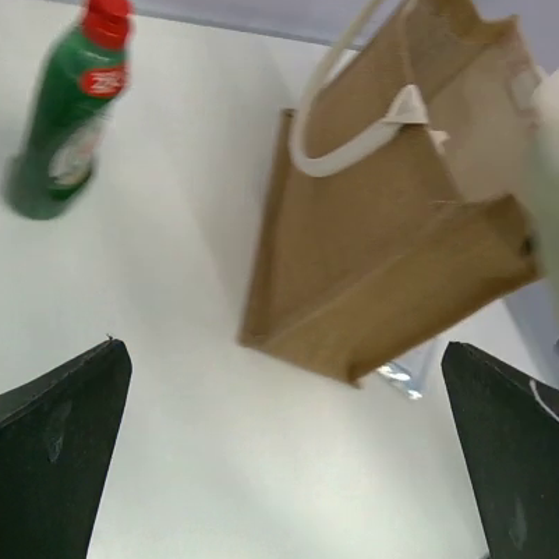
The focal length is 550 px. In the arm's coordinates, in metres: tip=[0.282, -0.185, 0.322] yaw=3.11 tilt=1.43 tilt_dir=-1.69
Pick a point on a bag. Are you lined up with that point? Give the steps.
Bag: at (395, 233)
Going straight down, the gripper lands at: (54, 508)
Offset right in the image ≈ 0.148 m
Offset up in the image ≈ 0.169 m
Image right, in the arm's axes = (cos(yaw), sin(yaw)) = (cos(3.11), sin(3.11)) = (-1.000, 0.032)
Image up, in the arm's axes = (-sin(yaw), cos(yaw)) = (-0.032, -1.000)
Move = offset right × image right + offset up × image up = 0.148 × (-1.000, 0.032) + 0.169 × (-0.032, -1.000) = (-0.153, -0.164) m
Target = tip + move = (0.282, -0.185) + (-0.153, -0.164) = (0.129, -0.349) m
Length of the move = √((-0.153)² + (-0.164)²) = 0.224 m
Lined up (within 0.02 m)? 0.224 ≥ 0.02, so no
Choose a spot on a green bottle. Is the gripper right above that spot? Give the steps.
Green bottle: at (85, 70)
Going straight down, the gripper lands at: (54, 508)
Offset right in the image ≈ -0.068 m, ignoring height (the point only appears right of the landing spot because of the viewpoint)
Offset up in the image ≈ 0.233 m
Image right, in the arm's axes = (cos(yaw), sin(yaw)) = (cos(3.11), sin(3.11)) = (-1.000, 0.032)
Image up, in the arm's axes = (-sin(yaw), cos(yaw)) = (-0.032, -1.000)
Move = offset right × image right + offset up × image up = -0.068 × (-1.000, 0.032) + 0.233 × (-0.032, -1.000) = (0.061, -0.235) m
Target = tip + move = (0.282, -0.185) + (0.061, -0.235) = (0.343, -0.420) m
Length of the move = √(0.061² + (-0.235)²) = 0.243 m
Lined up (within 0.02 m)? 0.243 ≥ 0.02, so no
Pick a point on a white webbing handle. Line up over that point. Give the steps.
White webbing handle: at (407, 109)
Going straight down, the gripper lands at: (54, 508)
Offset right in the image ≈ 0.125 m
Offset up in the image ≈ 0.233 m
Image right, in the arm's axes = (cos(yaw), sin(yaw)) = (cos(3.11), sin(3.11)) = (-1.000, 0.032)
Image up, in the arm's axes = (-sin(yaw), cos(yaw)) = (-0.032, -1.000)
Move = offset right × image right + offset up × image up = 0.125 × (-1.000, 0.032) + 0.233 × (-0.032, -1.000) = (-0.132, -0.229) m
Target = tip + move = (0.282, -0.185) + (-0.132, -0.229) = (0.150, -0.414) m
Length of the move = √((-0.132)² + (-0.229)²) = 0.264 m
Lined up before moving (within 0.02 m)? 0.264 ≥ 0.02, so no
